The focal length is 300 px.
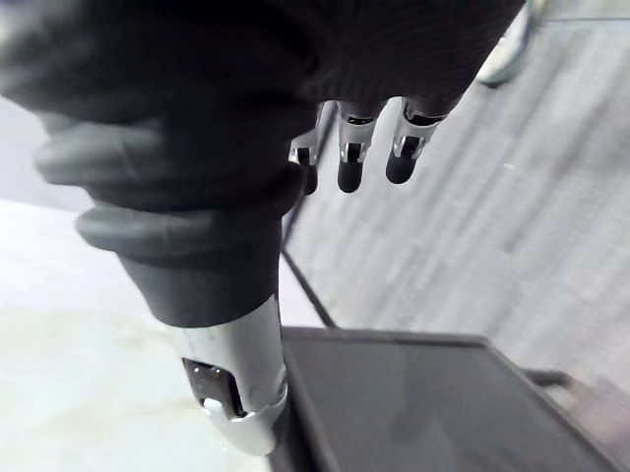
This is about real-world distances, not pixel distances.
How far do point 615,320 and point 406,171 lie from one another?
1.880 ft

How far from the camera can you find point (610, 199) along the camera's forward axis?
0.50 meters

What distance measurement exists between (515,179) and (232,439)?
73.6cm

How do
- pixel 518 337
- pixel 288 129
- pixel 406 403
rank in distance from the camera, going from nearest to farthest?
pixel 288 129, pixel 406 403, pixel 518 337

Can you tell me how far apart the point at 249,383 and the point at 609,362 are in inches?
26.66

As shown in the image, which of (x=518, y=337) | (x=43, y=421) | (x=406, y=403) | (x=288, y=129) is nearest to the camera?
(x=288, y=129)

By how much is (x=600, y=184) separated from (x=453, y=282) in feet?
1.06

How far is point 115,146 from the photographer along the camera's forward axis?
0.140ft

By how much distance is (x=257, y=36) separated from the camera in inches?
1.58

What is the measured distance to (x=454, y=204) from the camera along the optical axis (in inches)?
28.64

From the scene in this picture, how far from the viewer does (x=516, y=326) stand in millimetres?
599

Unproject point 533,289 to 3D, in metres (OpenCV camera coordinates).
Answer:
(0.442, 0.083, 0.583)

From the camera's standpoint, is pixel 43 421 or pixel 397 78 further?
pixel 43 421

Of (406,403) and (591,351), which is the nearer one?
(406,403)

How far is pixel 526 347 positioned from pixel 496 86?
0.57m

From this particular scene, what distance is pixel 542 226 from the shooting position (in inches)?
22.80

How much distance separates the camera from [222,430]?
0.258 feet

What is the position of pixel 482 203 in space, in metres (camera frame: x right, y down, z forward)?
(0.397, -0.100, 0.675)

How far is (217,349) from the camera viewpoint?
0.208ft

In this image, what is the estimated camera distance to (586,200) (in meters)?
0.53

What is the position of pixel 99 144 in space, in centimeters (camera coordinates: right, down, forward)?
(-3.0, -1.5, 4.3)

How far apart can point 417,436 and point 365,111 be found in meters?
0.26

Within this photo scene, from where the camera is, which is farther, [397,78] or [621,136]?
[621,136]
